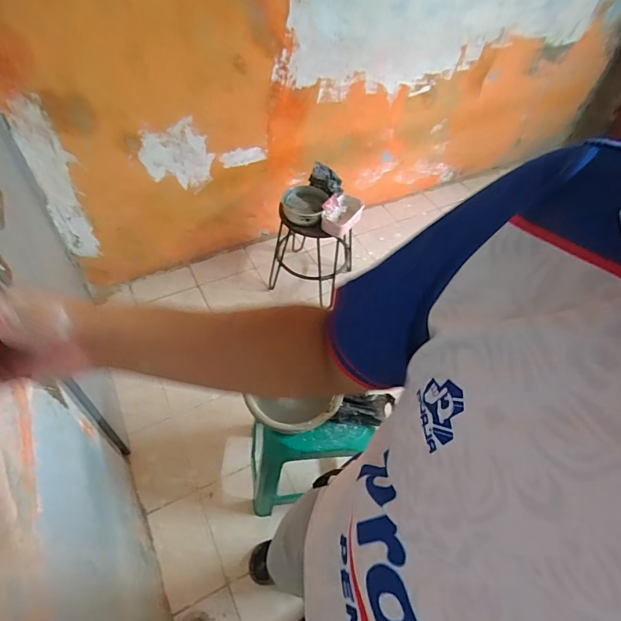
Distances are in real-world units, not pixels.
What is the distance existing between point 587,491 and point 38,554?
71.2 centimetres

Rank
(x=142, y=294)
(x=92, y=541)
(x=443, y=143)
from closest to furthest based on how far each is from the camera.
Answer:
(x=92, y=541) → (x=142, y=294) → (x=443, y=143)

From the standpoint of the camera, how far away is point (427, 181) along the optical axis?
2.501 metres

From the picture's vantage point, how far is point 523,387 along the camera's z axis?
19.9 centimetres

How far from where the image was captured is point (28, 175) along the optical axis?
4.680 ft

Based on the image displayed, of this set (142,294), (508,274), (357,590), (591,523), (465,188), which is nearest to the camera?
(591,523)

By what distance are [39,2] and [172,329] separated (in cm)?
134.7

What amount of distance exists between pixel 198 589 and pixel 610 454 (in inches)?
55.38

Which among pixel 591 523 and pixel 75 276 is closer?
pixel 591 523

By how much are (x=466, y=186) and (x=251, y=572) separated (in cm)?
238.2

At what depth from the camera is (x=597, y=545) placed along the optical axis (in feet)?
0.555

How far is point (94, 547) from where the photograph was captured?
83.0 centimetres

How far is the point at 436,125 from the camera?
2151mm

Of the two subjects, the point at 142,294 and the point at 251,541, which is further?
the point at 142,294

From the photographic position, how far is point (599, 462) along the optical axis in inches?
6.76

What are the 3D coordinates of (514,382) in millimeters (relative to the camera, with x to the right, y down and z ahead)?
(97, 34, 202)

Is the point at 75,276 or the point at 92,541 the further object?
the point at 75,276

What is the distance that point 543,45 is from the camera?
2039 millimetres

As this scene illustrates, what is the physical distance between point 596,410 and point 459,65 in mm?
2148

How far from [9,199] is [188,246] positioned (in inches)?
29.96

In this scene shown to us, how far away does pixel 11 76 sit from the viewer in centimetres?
121.3

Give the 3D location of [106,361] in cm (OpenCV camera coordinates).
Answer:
(-17.8, 4.4, 35.2)

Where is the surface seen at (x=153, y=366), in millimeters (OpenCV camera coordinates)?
(-143, 50, 370)
